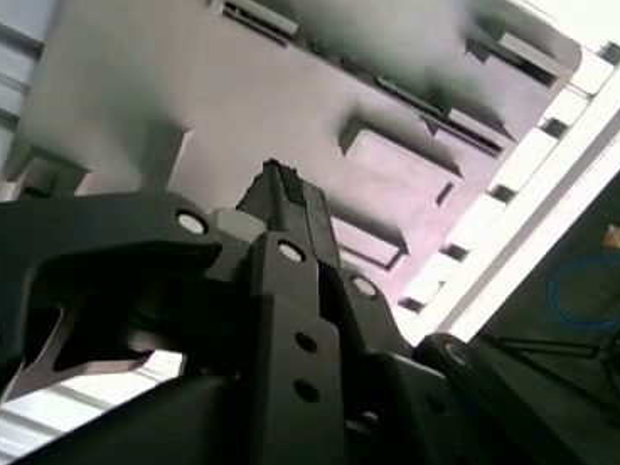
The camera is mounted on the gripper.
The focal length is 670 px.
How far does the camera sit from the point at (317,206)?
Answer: 16 centimeters
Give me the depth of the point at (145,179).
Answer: 33 centimeters
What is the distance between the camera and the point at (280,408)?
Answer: 8 centimeters
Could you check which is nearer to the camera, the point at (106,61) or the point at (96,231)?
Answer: the point at (96,231)
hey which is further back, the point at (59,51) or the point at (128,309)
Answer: the point at (59,51)
